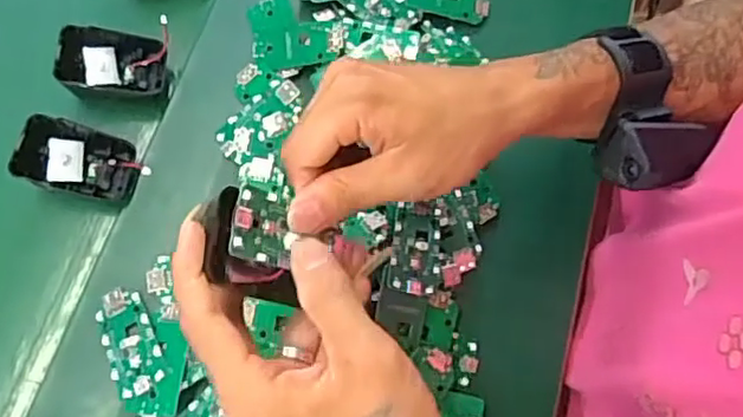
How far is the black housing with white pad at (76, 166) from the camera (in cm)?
44.7
